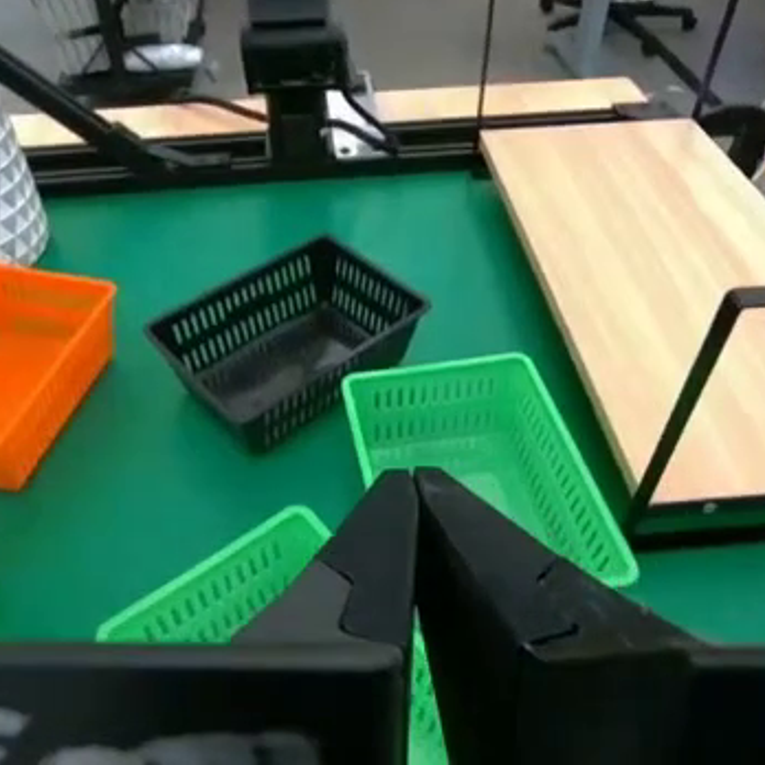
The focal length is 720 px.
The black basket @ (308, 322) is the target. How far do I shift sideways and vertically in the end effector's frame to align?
Move 3.5 centimetres to the left and 9.2 centimetres down.
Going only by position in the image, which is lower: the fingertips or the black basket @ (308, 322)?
In the image, the fingertips appear lower than the black basket @ (308, 322).
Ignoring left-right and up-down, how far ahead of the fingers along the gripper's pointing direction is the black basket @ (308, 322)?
Approximately 41.2 centimetres.
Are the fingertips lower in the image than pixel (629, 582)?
No.
